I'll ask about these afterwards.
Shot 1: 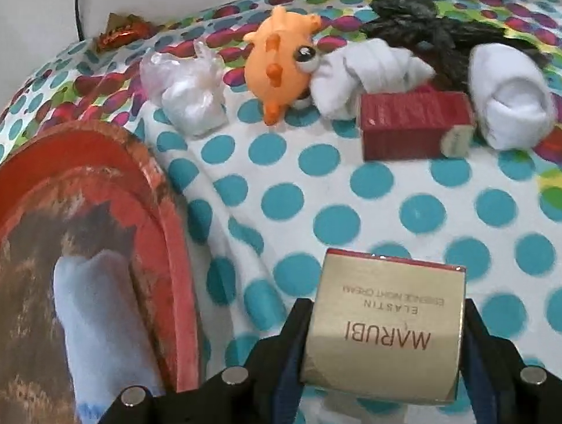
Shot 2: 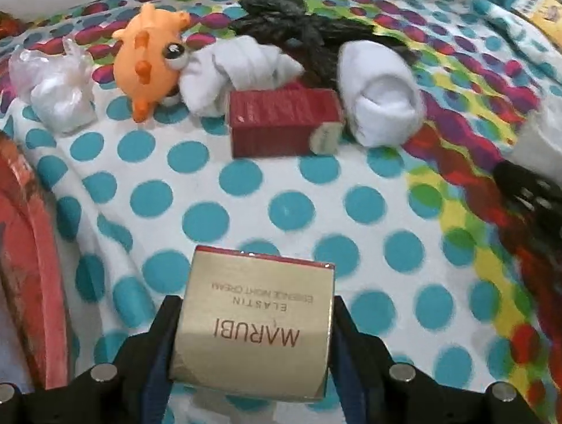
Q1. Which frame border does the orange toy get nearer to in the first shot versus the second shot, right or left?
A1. right

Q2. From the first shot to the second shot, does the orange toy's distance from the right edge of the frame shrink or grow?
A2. grow

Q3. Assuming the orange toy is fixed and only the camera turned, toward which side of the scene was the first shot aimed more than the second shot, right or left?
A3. left

